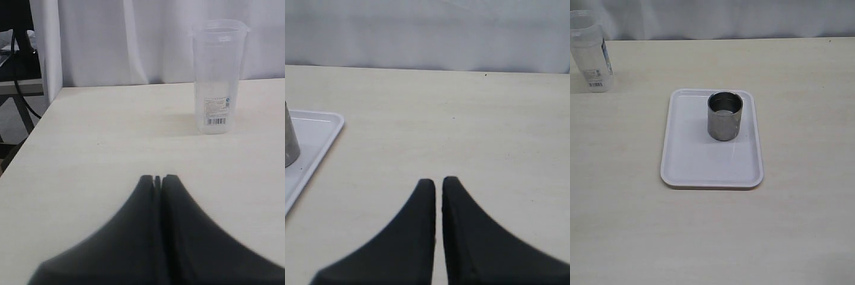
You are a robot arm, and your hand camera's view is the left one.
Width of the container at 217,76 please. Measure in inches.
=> I'd say 2.7 in.
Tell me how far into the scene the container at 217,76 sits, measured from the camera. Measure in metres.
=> Around 0.442 m.
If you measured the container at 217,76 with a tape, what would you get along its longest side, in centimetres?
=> Around 18.3 cm, longest side.
